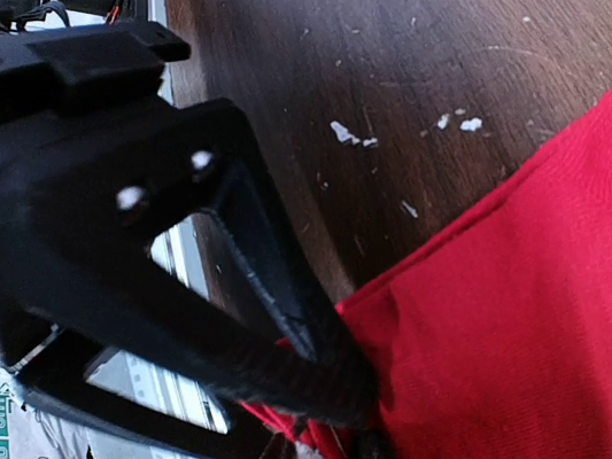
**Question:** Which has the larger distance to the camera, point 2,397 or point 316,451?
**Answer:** point 2,397

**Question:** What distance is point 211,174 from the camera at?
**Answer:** 85 millimetres

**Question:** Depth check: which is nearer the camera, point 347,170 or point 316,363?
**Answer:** point 316,363

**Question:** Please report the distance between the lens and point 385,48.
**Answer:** 92 millimetres

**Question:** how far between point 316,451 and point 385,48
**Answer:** 99 millimetres

